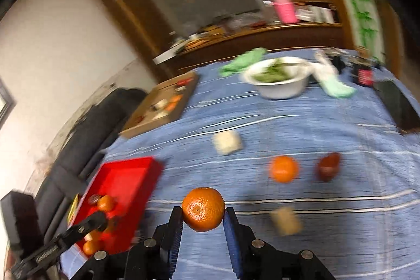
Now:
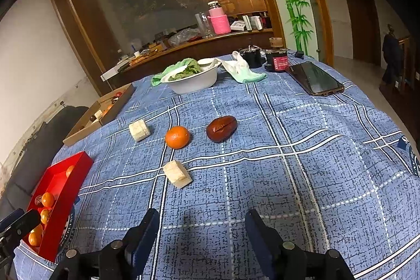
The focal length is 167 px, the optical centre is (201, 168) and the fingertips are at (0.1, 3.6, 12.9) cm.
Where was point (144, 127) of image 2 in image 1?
[236, 140]
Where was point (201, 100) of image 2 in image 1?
[295, 116]
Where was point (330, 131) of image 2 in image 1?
[416, 192]
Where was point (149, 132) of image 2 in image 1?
[241, 147]
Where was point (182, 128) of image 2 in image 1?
[289, 159]
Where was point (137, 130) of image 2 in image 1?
[228, 144]
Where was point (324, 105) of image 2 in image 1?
[413, 153]
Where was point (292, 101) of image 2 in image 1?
[390, 145]
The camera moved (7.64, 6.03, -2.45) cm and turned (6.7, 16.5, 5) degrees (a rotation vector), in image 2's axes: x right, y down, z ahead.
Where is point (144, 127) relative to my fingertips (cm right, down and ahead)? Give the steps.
Match in image 1: (236, 140)
Lens distortion: too large to triangulate
Depth ≈ 27.7 cm
Right of the camera ≈ -10.1 cm
Down from the camera ≈ -7.3 cm
From the fingertips = (right, down, depth) − fingertips = (-10.1, -7.3, 27.7) − (0.1, 3.6, 12.9) = (-10.2, -10.9, 14.8) cm
If I closed now, would that point be between the fingertips? no
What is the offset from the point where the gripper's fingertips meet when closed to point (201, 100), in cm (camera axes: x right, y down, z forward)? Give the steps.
Match in image 1: (295, 116)
Lens distortion: too large to triangulate
Depth ≈ 27.2 cm
Right of the camera ≈ 0.0 cm
Down from the camera ≈ -11.7 cm
From the fingertips = (right, down, depth) − fingertips = (0.0, -11.7, 27.2) − (0.1, 3.6, 12.9) = (-0.1, -15.3, 14.3) cm
If I closed now, would that point be between the fingertips? no
